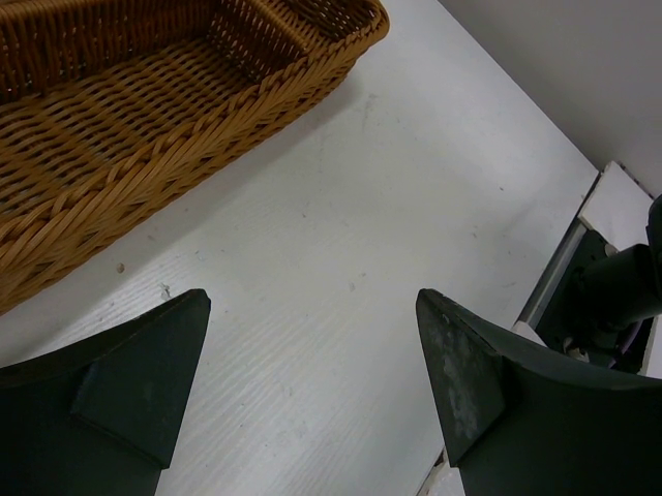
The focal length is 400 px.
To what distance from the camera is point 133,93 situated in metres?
0.263

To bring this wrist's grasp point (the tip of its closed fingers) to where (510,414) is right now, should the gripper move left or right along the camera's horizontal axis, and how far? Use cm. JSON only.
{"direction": "right", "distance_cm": 3.9}

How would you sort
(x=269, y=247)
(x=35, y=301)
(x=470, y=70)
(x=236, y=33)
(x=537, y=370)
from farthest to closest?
(x=470, y=70)
(x=236, y=33)
(x=269, y=247)
(x=35, y=301)
(x=537, y=370)

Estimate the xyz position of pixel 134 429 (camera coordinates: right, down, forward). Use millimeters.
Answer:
(-46, 42, 97)

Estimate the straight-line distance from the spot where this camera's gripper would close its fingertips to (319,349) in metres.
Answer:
0.107

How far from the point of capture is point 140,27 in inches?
10.10

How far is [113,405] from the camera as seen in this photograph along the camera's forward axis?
0.286 ft

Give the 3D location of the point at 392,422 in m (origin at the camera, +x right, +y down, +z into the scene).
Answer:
(0.043, 0.104, 0.247)

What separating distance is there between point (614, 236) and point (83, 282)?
538 millimetres

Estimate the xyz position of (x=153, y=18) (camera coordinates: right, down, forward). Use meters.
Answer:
(-0.111, -0.154, 0.260)

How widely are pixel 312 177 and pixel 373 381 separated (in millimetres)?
155

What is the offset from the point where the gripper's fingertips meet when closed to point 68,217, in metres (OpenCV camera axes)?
(-0.095, -0.031, 0.008)

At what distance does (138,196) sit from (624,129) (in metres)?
0.644

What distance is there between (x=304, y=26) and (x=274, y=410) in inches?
13.35

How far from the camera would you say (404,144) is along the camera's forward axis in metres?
0.380

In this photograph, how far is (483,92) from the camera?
1.651ft

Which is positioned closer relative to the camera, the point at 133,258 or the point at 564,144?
the point at 133,258

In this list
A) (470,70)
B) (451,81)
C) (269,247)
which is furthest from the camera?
(470,70)

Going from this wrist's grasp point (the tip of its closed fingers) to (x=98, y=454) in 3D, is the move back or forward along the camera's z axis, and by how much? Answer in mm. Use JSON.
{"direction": "back", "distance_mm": 67}

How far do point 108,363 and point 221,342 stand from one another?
141mm

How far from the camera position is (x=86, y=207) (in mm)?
163

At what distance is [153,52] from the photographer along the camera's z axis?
283mm

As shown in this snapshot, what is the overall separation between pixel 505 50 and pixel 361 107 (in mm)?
371

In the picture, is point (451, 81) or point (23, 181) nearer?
point (23, 181)

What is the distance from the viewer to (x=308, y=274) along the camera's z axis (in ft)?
0.881

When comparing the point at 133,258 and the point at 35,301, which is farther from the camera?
the point at 133,258

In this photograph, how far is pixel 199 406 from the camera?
0.204 metres
